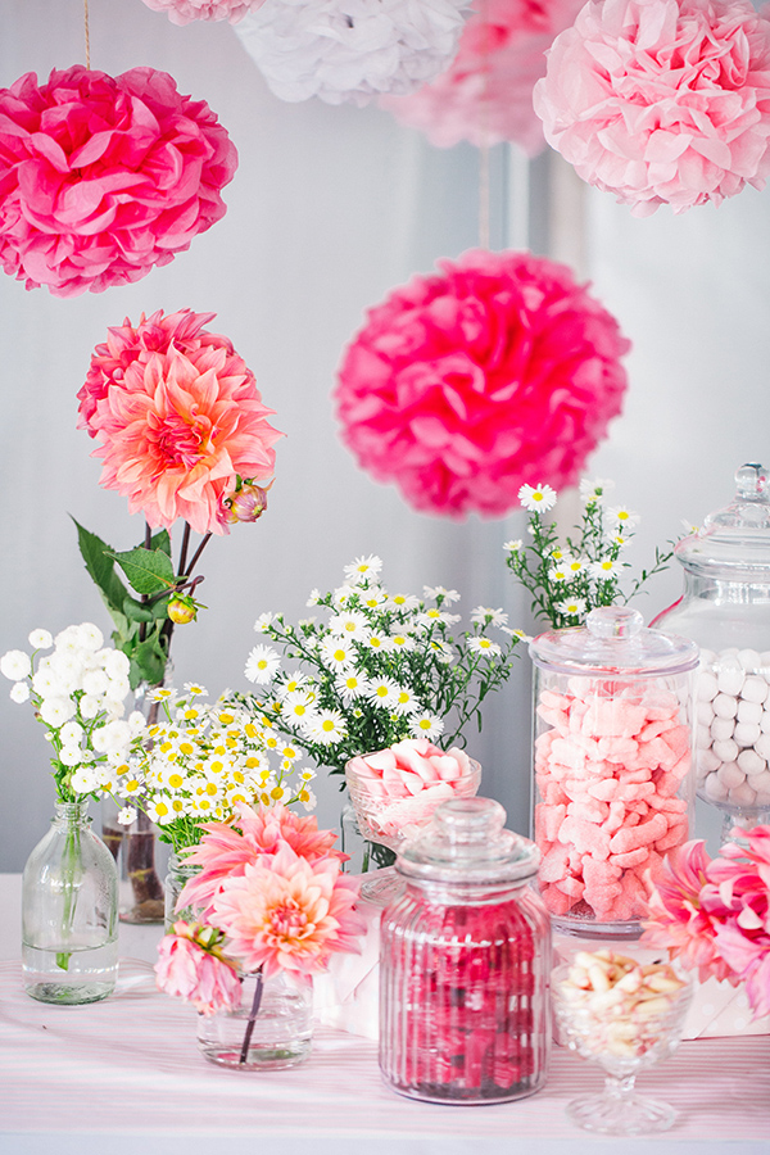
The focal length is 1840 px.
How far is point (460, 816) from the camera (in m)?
1.139
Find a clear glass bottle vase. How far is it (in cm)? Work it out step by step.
Location: (71, 913)
Endpoints: (68, 1002), (71, 802)
Apparent span = sqrt((71 - 68)**2 + (1002 - 802)**2) = 200 px
True span ~ 14.0 cm
Distance = focal length * true span / apparent span = 1840 * 14.0 / 200 = 128.8 cm
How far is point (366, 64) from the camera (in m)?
1.602
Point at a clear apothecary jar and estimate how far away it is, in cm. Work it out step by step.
Location: (610, 765)
Endpoints: (597, 934), (623, 608)
Apparent span = sqrt((623 - 597)**2 + (934 - 608)**2) = 327 px
True span ~ 22.4 cm
Distance = focal length * true span / apparent span = 1840 * 22.4 / 327 = 126.0 cm
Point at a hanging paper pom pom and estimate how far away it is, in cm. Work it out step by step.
Location: (480, 383)
Endpoints: (349, 444), (614, 321)
Apparent span = sqrt((614 - 349)**2 + (444 - 321)**2) = 292 px
True span ~ 21.9 cm
Distance = focal length * true span / apparent span = 1840 * 21.9 / 292 = 138.0 cm
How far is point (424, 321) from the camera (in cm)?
136.1
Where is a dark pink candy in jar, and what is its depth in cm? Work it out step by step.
Location: (465, 963)
Endpoints: (462, 1101), (470, 798)
Apparent span = sqrt((470 - 462)**2 + (1101 - 798)**2) = 303 px
True span ~ 18.7 cm
Distance = focal length * true span / apparent span = 1840 * 18.7 / 303 = 113.6 cm
